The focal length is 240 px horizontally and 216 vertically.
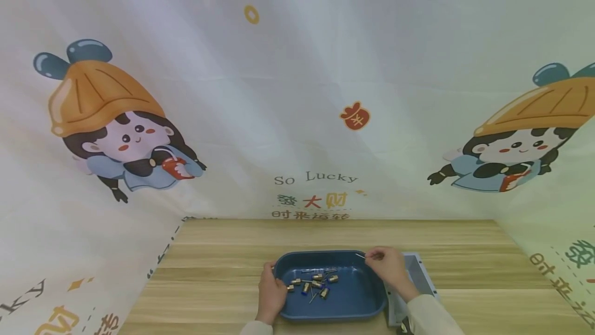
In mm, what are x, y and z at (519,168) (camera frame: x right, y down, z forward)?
(495, 5, 553)

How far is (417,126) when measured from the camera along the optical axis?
479 mm

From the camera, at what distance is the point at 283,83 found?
0.410 meters

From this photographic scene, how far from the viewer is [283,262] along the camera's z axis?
645 mm

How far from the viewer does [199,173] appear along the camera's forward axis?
2.038 feet

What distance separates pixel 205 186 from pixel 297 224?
31.0cm

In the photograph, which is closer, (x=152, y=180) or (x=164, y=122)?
(x=164, y=122)

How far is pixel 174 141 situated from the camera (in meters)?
0.547

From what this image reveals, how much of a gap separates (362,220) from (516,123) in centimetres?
48.3

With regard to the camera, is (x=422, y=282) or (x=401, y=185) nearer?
(x=422, y=282)

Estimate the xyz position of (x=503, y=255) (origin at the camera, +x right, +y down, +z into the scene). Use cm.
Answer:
(54.4, 27.0, 65.8)

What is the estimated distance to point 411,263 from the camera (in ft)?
1.937

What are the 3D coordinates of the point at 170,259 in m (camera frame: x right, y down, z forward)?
(-0.365, 0.282, 0.655)

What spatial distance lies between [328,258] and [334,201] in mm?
169

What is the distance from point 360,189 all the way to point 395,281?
0.865 feet

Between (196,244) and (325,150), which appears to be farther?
(196,244)

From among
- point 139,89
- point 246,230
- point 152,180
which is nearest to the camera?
point 139,89

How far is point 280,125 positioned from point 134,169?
1.175ft

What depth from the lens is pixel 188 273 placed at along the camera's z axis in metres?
0.621

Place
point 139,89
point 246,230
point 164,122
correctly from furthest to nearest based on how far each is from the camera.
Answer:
point 246,230, point 164,122, point 139,89

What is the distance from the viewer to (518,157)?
520 millimetres

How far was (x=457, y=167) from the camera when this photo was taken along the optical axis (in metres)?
0.572

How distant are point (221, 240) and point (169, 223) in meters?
0.161
